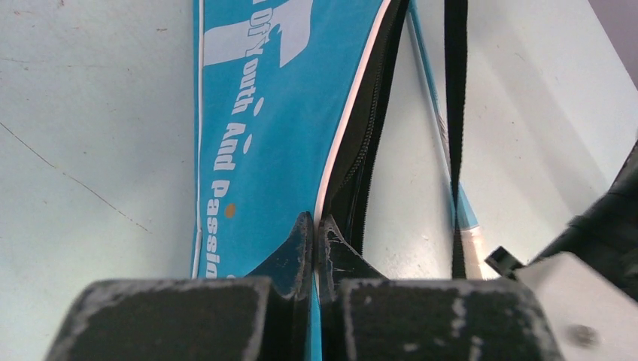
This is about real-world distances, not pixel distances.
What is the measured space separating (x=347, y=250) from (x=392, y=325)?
0.224 ft

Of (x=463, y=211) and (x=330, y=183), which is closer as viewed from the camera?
(x=330, y=183)

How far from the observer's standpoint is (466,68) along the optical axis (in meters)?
0.37

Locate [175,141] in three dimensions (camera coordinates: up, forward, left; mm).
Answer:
(30, 238, 107)

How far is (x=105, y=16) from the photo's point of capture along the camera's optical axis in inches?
9.01

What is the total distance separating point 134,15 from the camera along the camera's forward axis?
23.6 cm

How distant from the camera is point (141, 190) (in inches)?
8.91

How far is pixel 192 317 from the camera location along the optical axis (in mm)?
32

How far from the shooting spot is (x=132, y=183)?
0.23 m

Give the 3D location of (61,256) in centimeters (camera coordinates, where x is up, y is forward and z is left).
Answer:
(-4.8, 20.4, 16.6)

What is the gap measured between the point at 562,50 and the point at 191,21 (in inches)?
19.04

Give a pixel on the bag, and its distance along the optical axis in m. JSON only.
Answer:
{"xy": [278, 113], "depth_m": 0.164}

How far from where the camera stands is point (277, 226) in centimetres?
14.6

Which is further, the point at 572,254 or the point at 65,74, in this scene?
the point at 65,74

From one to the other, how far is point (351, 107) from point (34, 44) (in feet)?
0.73

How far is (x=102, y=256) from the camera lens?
0.21 metres

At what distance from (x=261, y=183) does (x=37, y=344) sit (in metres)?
0.18

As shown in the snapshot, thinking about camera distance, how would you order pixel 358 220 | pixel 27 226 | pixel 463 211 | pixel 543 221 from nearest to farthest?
pixel 27 226 → pixel 358 220 → pixel 463 211 → pixel 543 221
